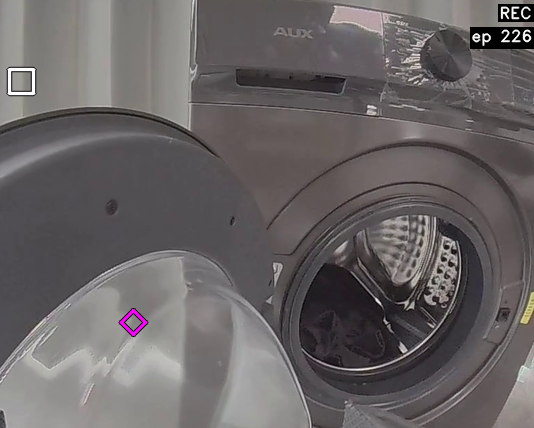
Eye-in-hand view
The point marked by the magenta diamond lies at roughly 0.18 meters from the camera.
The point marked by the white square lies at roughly 0.64 meters from the camera.
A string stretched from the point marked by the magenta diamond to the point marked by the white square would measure 0.74 meters.
